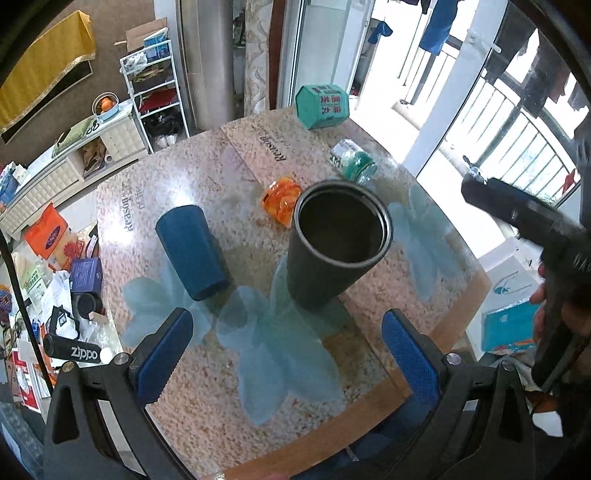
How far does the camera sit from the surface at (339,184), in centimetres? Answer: approx. 17.5 cm
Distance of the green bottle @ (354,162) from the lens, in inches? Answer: approx. 14.3 in
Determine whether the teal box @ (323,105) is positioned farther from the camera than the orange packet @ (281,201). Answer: yes
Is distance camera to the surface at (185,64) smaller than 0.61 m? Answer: no
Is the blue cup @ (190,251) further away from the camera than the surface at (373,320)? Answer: no
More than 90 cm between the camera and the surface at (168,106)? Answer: yes
